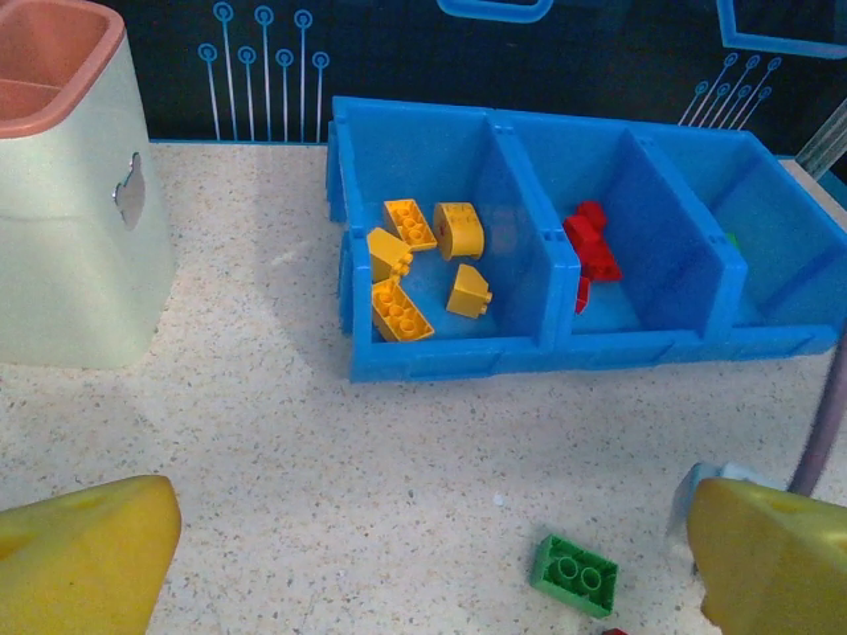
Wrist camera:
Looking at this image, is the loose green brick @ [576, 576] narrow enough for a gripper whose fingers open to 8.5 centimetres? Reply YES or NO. YES
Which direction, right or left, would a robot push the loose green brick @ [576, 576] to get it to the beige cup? left
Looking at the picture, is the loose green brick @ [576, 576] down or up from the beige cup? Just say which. down
